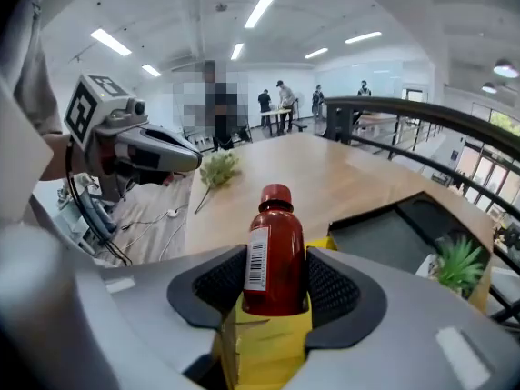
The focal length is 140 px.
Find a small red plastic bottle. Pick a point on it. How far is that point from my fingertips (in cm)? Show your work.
Where the fingertips would meet: pixel (267, 248), depth ≈ 10.7 cm
Small red plastic bottle: pixel (275, 249), depth ≈ 8.8 cm
Forward = object depth - fingertip depth = 8.8 - 10.7 = -1.9 cm
Right of the fingertips ≈ 0.7 cm
Down from the fingertips ≈ -0.8 cm
Distance = √(forward² + right² + down²) = √((-1.9)² + 0.7² + (-0.8)²) = 2.2 cm
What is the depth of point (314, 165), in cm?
56.4
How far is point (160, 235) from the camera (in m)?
1.208
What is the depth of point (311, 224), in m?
0.310
